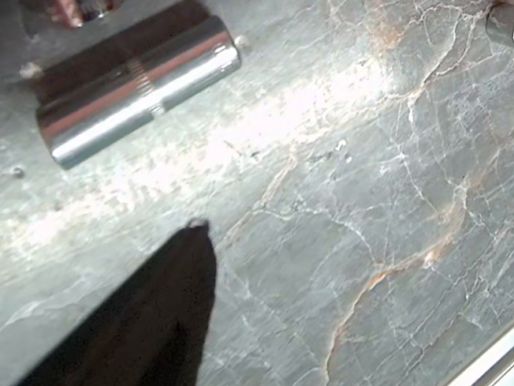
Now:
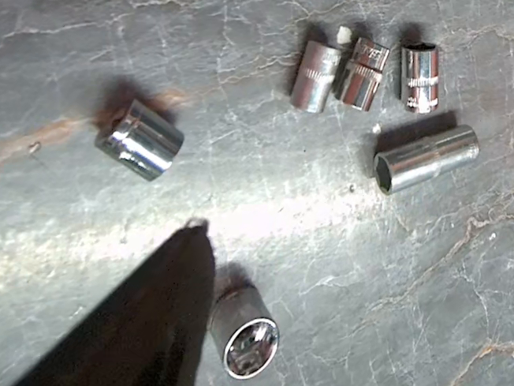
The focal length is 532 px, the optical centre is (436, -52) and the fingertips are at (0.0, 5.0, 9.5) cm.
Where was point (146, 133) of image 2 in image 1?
out of view
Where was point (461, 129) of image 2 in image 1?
[202, 25]
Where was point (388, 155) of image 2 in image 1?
[53, 107]
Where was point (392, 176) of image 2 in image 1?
[56, 141]
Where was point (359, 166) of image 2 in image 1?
[19, 135]
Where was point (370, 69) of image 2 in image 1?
out of view
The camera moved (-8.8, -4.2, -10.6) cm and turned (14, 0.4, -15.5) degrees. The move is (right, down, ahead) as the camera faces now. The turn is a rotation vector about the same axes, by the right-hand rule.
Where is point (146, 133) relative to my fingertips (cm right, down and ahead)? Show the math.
Same point in image 1: out of view, so can't triangulate
Depth: about 16.9 cm
Right of the camera: about -9.2 cm
Down from the camera: about 5.5 cm
From the fingertips = (right, down, depth) - fingertips = (-9.2, 5.5, 16.9) - (0.0, 5.0, 9.5) = (-9.2, 0.5, 7.4) cm
Would closing now pinch that exact spot? no
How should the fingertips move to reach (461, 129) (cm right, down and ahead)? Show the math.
Same point in image 1: (202, 25)
Lens distortion: small
Corrected for the turn = (202, 25) rotated by (-14, -0.4, 15.5) degrees = (154, 92)
Disparity in x = 154 - 461 = -307 px
Pixels from centre = 154 - 436 = -282 px
Depth = (focal length * move right - pixels from centre * move ahead) / disparity = (532 * (-8.8) - (-282) * (-10.6)) / (-307) = (-4681.6 - 2989.2) / (-307) = -7670.8 / (-307) = 25.0 cm
Right of the camera: about 1.2 cm
Down from the camera: about 8.0 cm
From the fingertips = (right, down, depth) - fingertips = (1.2, 8.0, 25.0) - (0.0, 5.0, 9.5) = (1.2, 3.0, 15.5) cm
Would closing now pinch that exact spot? no
